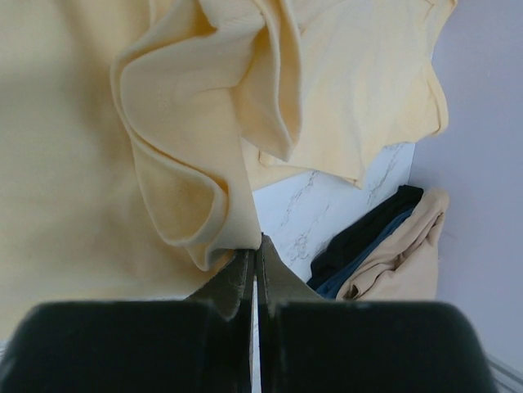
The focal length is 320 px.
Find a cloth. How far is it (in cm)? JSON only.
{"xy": [349, 243], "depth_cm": 39.7}
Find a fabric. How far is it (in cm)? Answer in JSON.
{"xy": [329, 288], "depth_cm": 36.5}
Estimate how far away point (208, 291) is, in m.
0.08
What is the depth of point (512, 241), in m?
0.42
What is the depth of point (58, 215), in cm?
15.6
